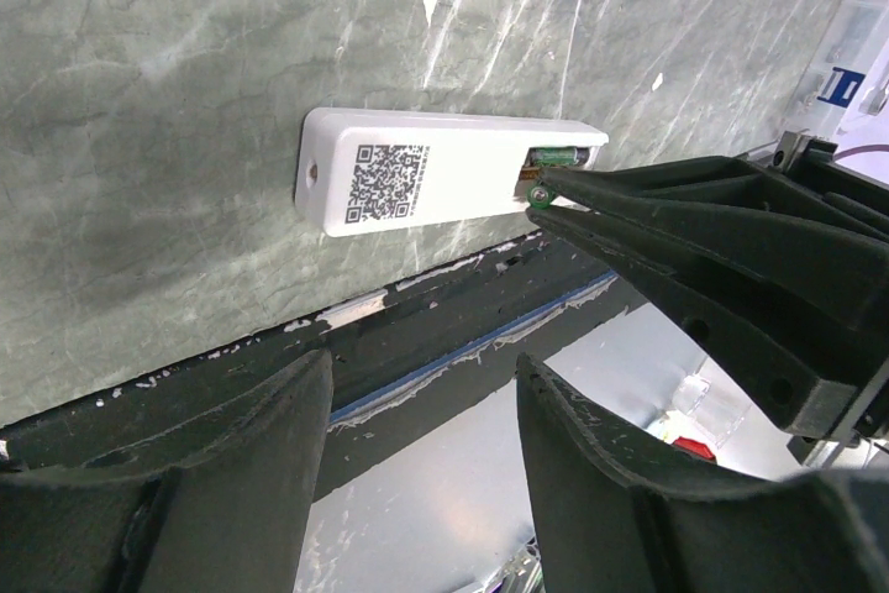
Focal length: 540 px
Query: If the camera were pointing due north, would the QR code label near (x=389, y=163) be west or east of the green battery near (x=545, y=157)?
Result: West.
Query: From the camera's view, to sweep the green battery near (x=545, y=157) away from the gripper, do you sweep to the right?
Result: Yes.
